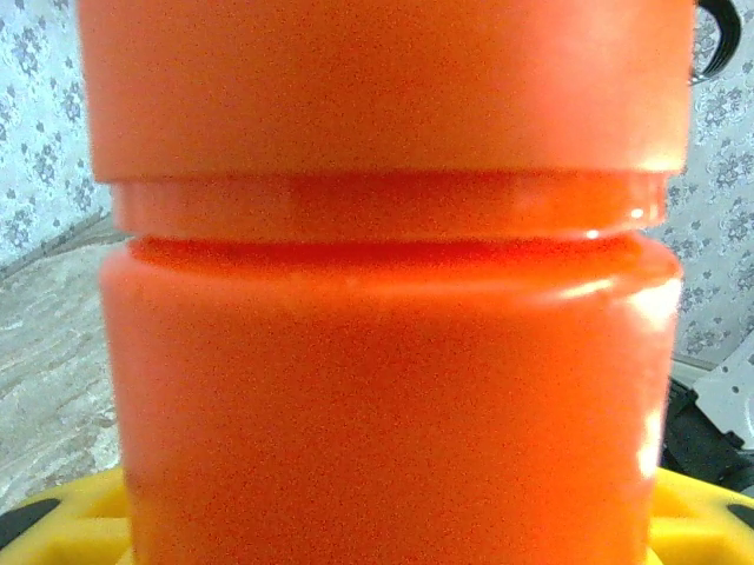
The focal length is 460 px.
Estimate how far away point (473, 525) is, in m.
0.047
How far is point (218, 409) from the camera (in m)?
0.047
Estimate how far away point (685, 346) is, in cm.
74.7
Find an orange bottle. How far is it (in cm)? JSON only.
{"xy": [391, 300], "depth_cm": 4.3}
